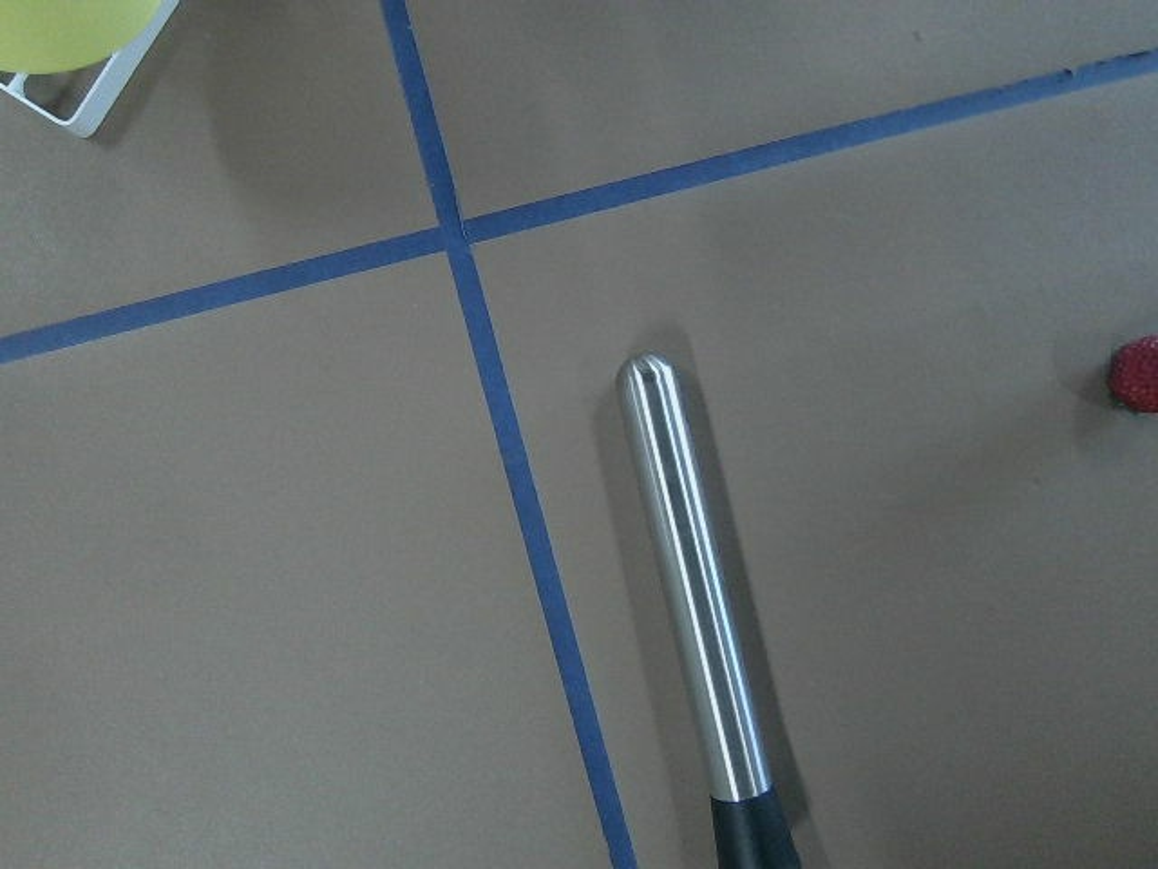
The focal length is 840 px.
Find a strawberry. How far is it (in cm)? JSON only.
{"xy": [1131, 379], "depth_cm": 33.6}
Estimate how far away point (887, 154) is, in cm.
34.5
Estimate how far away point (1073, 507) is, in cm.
34.9
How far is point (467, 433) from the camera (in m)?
0.336
